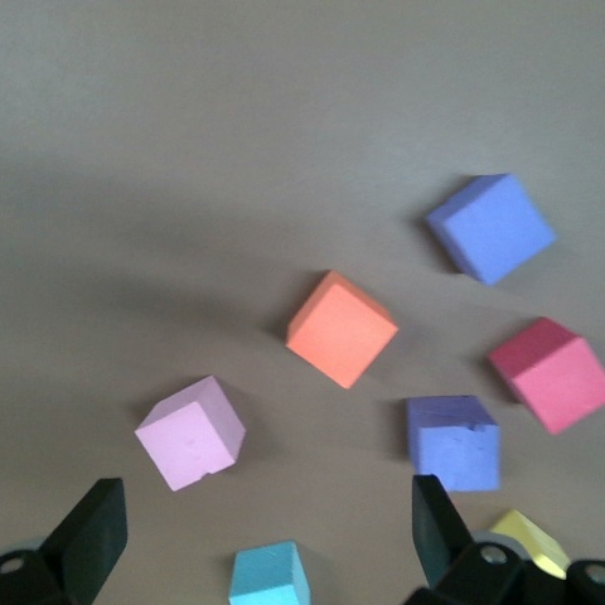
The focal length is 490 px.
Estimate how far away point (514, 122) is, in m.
0.387
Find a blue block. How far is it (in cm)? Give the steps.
Location: (490, 227)
Edges: (463, 189), (517, 265)
Span in pixels = sqrt((517 - 463)^2 + (265 - 189)^2) = 93 px
True span ≈ 7.2 cm
Depth = focal length * true span / span in pixels = 490 * 7.2 / 93 = 37.9 cm
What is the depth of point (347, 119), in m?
0.389
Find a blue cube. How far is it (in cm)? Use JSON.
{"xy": [269, 576], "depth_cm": 43.9}
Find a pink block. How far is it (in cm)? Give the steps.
Location: (548, 364)
Edges: (524, 330), (583, 417)
Span in pixels = sqrt((583 - 524)^2 + (417 - 330)^2) = 105 px
True span ≈ 8.2 cm
Depth = focal length * true span / span in pixels = 490 * 8.2 / 105 = 38.3 cm
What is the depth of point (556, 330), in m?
0.393
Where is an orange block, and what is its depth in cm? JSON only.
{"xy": [339, 330], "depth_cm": 36.7}
